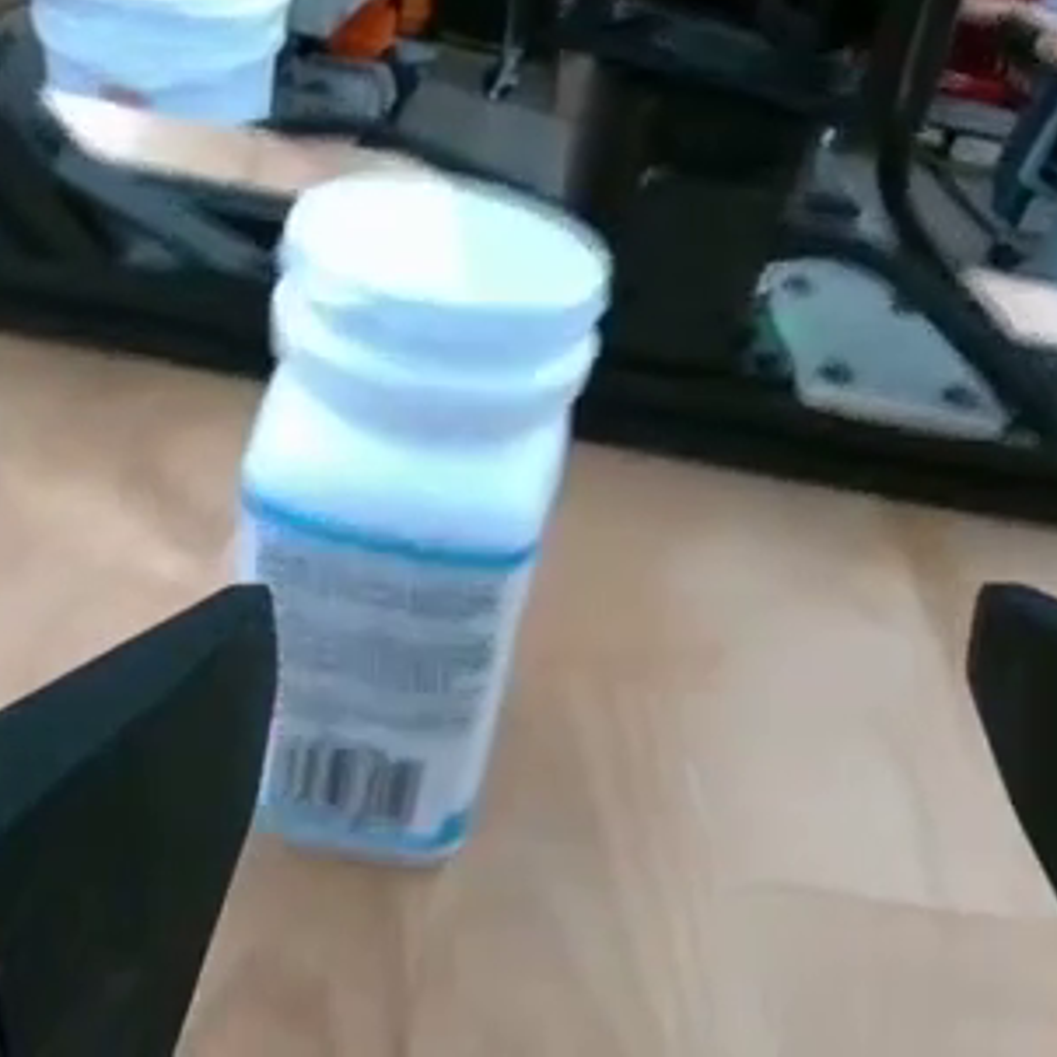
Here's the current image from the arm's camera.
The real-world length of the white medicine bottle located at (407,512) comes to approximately 3.5 inches.
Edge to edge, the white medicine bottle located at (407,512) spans 1.4 inches.
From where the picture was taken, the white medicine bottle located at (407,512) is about 4.9 inches away.
